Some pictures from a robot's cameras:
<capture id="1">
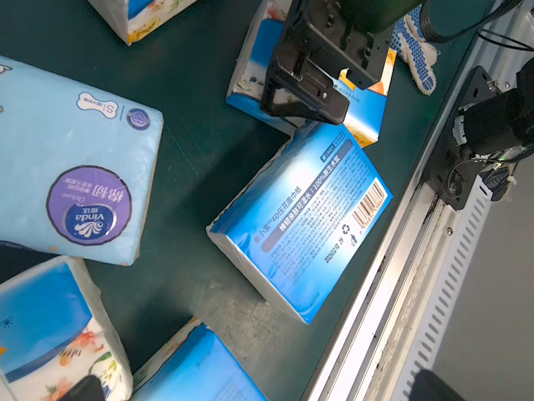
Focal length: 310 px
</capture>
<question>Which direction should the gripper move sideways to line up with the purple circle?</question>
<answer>Left.</answer>
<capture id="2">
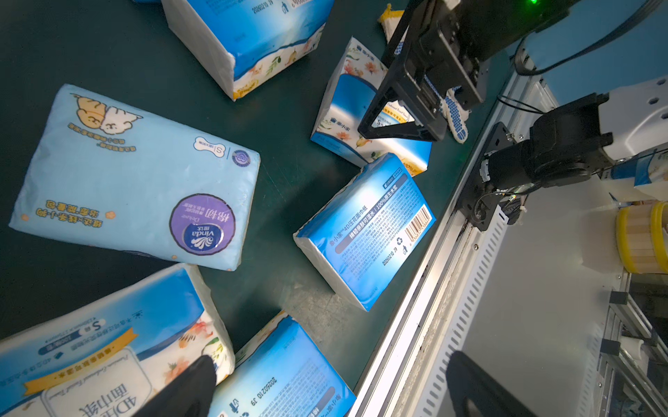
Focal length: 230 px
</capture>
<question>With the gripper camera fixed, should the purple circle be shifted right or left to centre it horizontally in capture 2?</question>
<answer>Right.</answer>
